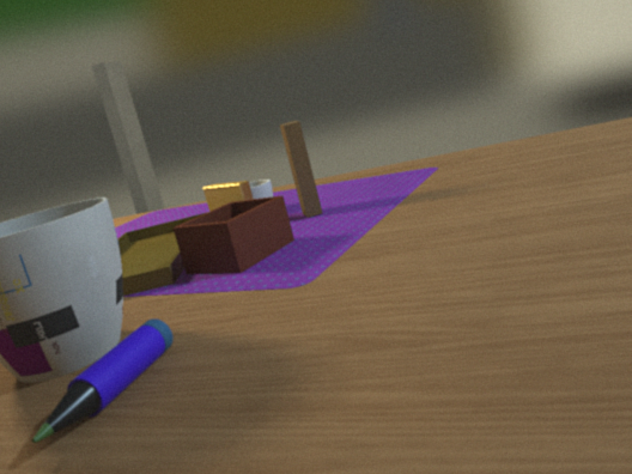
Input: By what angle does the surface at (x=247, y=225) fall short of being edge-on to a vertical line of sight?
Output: ~0 degrees
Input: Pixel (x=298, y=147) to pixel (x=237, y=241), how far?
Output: ~5.6 inches
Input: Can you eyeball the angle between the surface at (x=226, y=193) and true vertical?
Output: ~0 degrees
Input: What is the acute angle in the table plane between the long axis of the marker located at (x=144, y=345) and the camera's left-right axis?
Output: ~73 degrees
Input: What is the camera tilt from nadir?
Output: ~76 degrees
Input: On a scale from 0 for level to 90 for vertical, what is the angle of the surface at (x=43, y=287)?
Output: ~83 degrees
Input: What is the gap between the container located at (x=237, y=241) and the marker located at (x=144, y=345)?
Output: ~4.4 inches
